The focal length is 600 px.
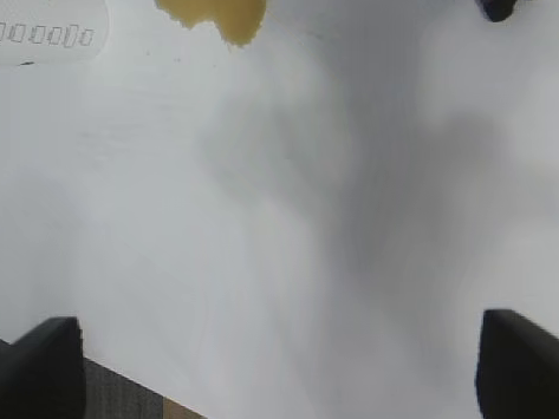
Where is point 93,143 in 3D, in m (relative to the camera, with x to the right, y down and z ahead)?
(-0.140, -0.050, 0.456)

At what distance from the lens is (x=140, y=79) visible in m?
0.421

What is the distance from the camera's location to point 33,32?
384 mm

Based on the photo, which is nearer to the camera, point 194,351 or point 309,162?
point 309,162

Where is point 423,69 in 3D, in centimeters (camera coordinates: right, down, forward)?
(7.2, -7.0, 30.3)

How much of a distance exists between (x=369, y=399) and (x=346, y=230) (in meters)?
0.094

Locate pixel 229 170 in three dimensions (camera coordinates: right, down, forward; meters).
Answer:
(-0.031, -0.025, 0.382)

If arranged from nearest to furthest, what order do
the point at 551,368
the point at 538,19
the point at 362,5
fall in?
the point at 551,368, the point at 538,19, the point at 362,5

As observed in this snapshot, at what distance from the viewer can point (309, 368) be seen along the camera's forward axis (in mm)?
360

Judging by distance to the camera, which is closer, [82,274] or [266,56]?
[266,56]

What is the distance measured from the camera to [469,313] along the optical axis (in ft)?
0.993

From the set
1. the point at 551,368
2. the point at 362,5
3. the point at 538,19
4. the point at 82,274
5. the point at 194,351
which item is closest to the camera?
the point at 551,368

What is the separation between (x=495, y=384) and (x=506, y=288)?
198 mm

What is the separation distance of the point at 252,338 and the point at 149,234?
0.109 meters

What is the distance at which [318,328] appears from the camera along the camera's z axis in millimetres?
354

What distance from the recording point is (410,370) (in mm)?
323

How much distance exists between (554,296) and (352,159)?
0.120m

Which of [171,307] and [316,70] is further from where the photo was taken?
[171,307]

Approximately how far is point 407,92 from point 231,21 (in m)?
0.124

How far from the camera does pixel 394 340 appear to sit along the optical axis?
32.7 centimetres

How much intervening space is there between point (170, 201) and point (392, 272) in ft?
0.548

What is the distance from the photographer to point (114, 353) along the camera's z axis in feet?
1.515

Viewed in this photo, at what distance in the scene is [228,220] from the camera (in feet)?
1.267
